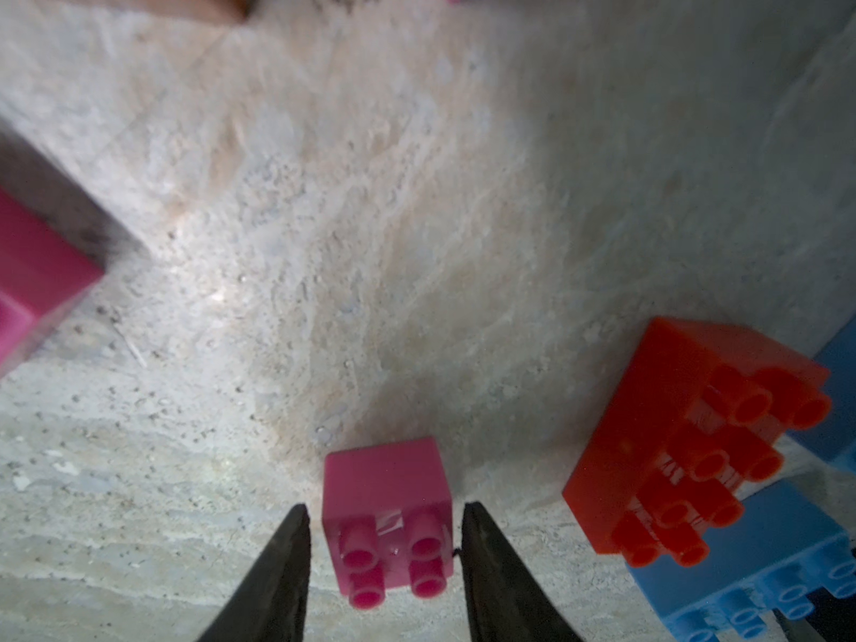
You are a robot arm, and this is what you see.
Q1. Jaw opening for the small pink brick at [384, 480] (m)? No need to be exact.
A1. That'd be about 0.03 metres.

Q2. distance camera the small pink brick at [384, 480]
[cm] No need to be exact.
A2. That's 9 centimetres.

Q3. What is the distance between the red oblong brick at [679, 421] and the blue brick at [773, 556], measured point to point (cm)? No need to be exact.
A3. 9 centimetres or so.

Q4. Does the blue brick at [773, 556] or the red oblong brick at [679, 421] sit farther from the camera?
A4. It's the blue brick.

